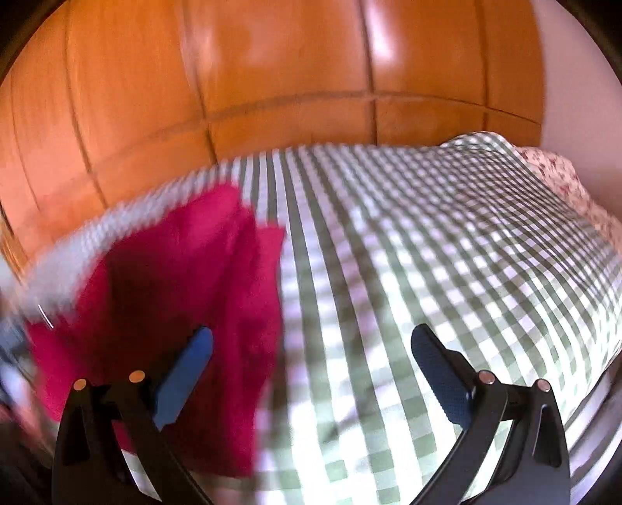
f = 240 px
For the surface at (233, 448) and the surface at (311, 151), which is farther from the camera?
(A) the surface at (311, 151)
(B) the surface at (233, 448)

(A)

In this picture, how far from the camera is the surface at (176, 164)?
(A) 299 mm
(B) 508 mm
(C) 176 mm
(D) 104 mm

(B)

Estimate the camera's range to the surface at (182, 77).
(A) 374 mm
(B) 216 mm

(A)

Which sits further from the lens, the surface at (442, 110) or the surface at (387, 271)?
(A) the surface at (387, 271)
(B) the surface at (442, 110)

(B)

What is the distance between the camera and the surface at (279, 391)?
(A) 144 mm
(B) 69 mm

(A)

